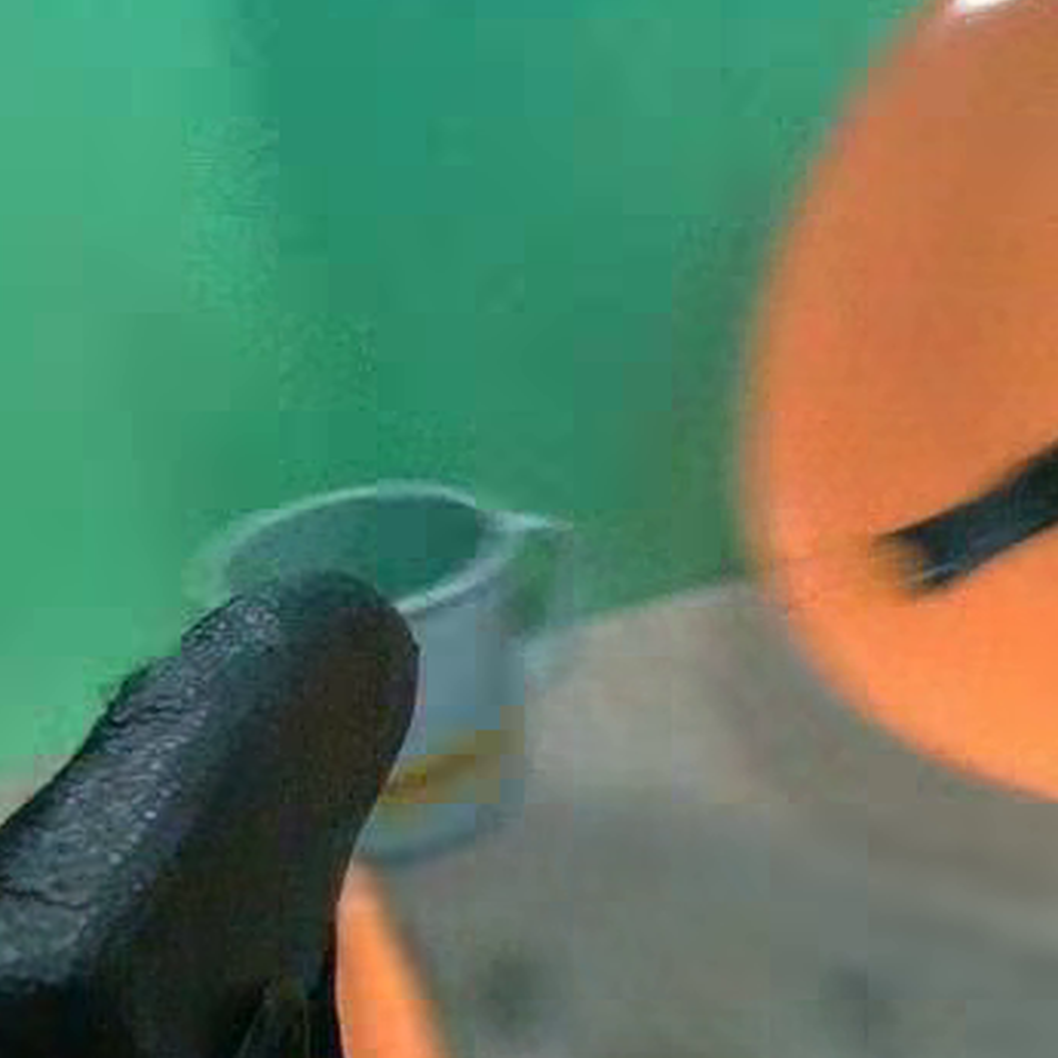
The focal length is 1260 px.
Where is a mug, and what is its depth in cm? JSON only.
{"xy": [476, 575], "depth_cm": 33.0}
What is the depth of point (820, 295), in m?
0.275
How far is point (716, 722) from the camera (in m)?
0.407
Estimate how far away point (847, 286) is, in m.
0.274
